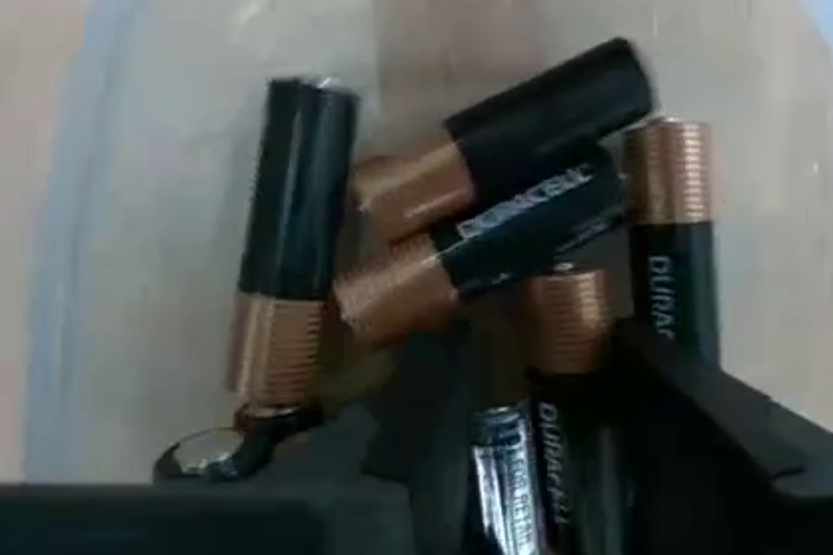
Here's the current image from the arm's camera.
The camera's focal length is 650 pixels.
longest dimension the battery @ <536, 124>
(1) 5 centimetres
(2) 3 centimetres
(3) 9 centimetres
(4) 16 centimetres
1
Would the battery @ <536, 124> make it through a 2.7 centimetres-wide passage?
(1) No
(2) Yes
2
